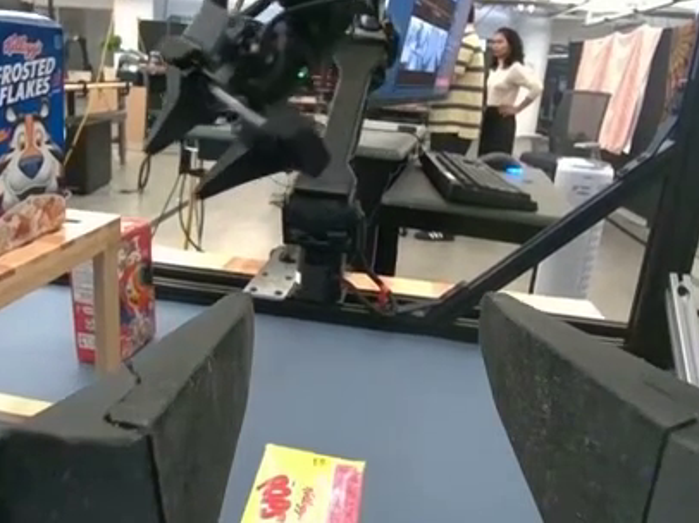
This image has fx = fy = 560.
How far is it, along the gripper's heading, from the fingertips to the red box near [135, 250]? Roughly is fine. Say it as you would aloud.
Thirty-eight centimetres
If the jaws kept going straight ahead, would they pass within 5 centimetres of the yellow box near [307, 487]?
No
left/right distance from the fingertips to the red box near [135, 250]
Roughly is fine. Say it as you would aloud.
Left by eighteen centimetres
How far ahead along the tool axis is the yellow box near [307, 487] from the TCP? Roughly is fine. Say it as you would aloud.
Six centimetres
